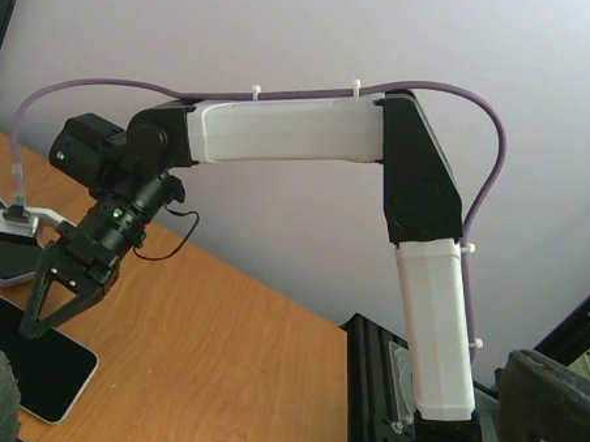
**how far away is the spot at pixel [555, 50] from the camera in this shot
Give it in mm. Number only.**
678

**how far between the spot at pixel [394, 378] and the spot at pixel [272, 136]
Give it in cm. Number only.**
48.9

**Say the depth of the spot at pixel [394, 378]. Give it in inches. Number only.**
31.1

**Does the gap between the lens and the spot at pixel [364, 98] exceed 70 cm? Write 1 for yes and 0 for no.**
0

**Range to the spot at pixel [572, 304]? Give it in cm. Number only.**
83.5

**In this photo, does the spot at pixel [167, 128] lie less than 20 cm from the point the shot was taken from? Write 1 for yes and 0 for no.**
0

